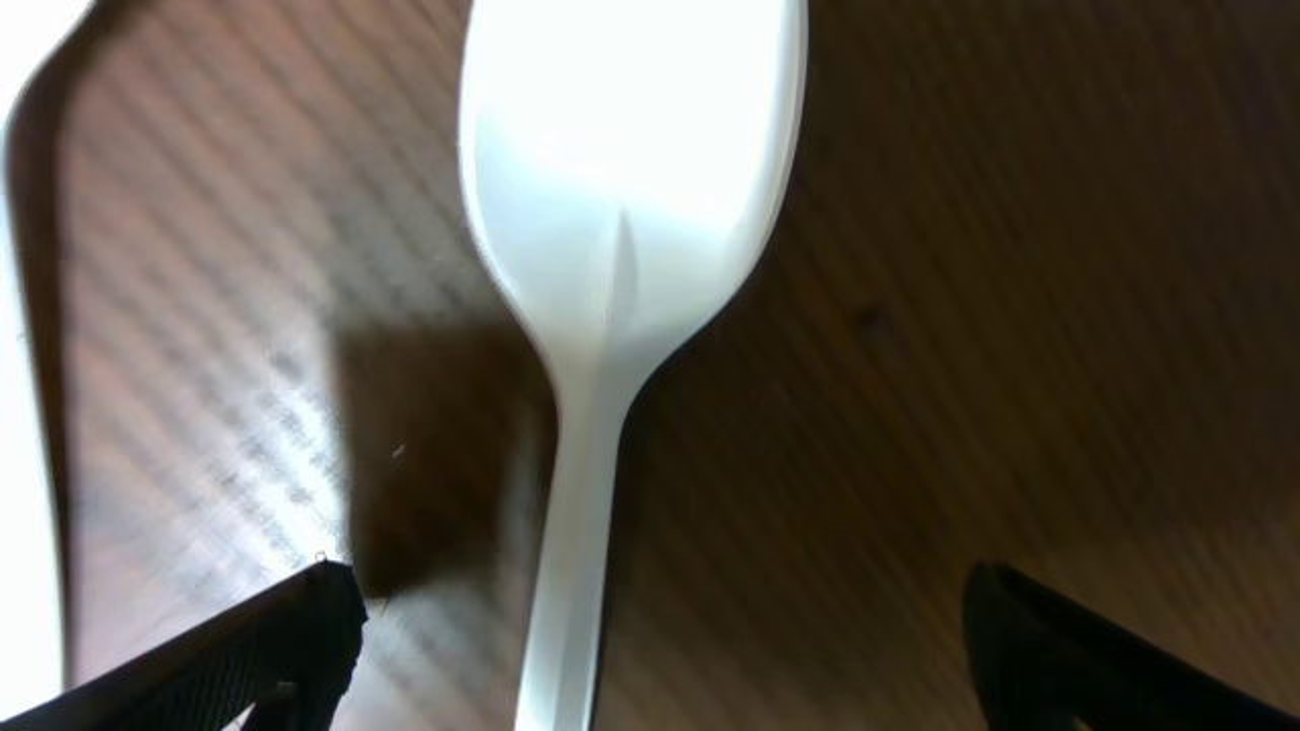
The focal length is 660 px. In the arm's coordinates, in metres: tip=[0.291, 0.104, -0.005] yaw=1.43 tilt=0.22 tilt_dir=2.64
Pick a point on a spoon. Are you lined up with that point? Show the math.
Spoon: pixel (634, 94)
Spot straight below the gripper: (645, 577)
Offset right in the picture ≈ -0.002 m
Offset up in the picture ≈ 0.067 m
Picture right, in the arm's axes = (cos(yaw), sin(yaw)) = (cos(1.43), sin(1.43)) = (0.140, 0.990)
Picture up, in the arm's axes = (-sin(yaw), cos(yaw)) = (-0.990, 0.140)
Move = offset right × picture right + offset up × picture up = -0.002 × (0.140, 0.990) + 0.067 × (-0.990, 0.140) = (-0.067, 0.007) m
New position = tip + move = (0.291, 0.104) + (-0.067, 0.007) = (0.224, 0.111) m
Length of the move = √((-0.067)² + 0.007²) = 0.067 m
Lined up (within 0.02 m)? 0.067 ≥ 0.02, so no
